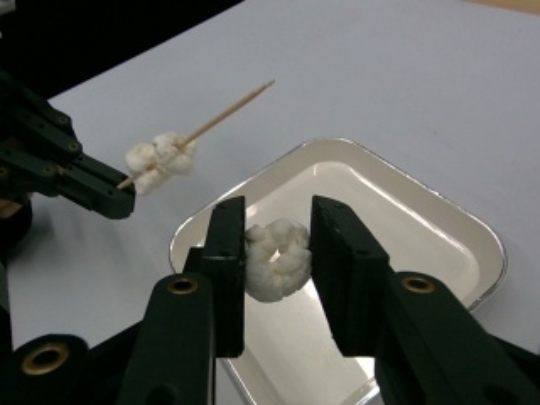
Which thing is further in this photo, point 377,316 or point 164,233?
point 164,233

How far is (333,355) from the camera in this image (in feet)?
0.612

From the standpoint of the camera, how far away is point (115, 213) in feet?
0.665

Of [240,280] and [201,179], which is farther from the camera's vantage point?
[201,179]

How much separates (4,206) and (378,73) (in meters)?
0.324

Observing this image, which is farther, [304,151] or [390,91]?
[390,91]

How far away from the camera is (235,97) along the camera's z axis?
0.372 metres

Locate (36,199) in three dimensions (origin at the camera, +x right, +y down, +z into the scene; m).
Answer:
(-0.219, -0.002, 0.329)

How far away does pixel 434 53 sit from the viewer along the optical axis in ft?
1.138

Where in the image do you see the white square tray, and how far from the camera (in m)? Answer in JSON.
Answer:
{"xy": [431, 242], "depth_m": 0.218}

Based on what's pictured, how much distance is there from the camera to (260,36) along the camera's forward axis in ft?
1.488

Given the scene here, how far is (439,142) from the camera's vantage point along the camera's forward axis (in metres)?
0.271

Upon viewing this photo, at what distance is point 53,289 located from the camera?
0.255 metres

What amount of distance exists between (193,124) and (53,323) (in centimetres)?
21.0

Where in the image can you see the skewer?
[223, 115]

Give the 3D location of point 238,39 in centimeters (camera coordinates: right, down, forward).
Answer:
(-4.0, -20.6, 46.0)

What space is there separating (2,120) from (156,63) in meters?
0.296

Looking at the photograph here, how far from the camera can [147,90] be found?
1.395ft

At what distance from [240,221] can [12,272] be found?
27.3cm
